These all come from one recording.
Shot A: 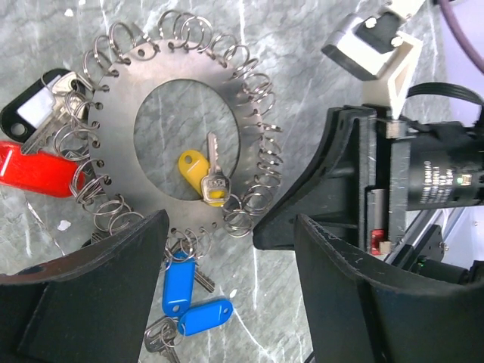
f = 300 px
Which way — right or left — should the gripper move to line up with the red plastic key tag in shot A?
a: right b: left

b

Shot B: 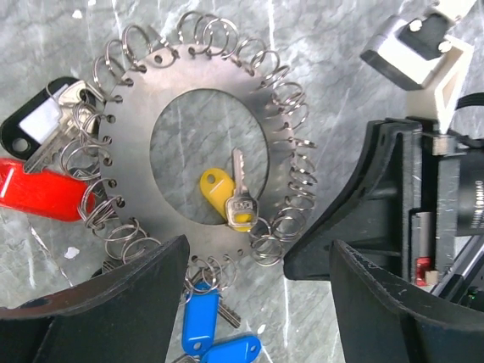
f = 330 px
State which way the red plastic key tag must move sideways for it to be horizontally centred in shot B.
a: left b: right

b

